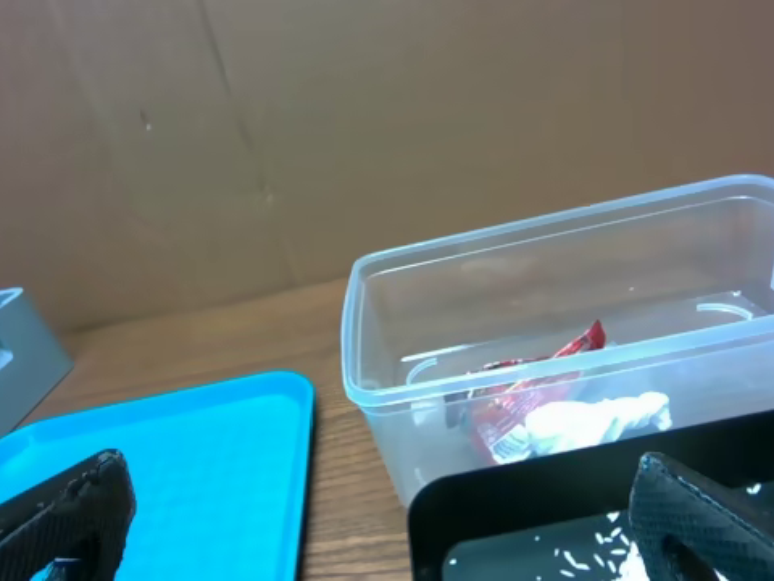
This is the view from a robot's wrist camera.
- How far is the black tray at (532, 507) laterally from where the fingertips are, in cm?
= right: 8
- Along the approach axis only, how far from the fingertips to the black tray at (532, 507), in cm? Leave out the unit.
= 13
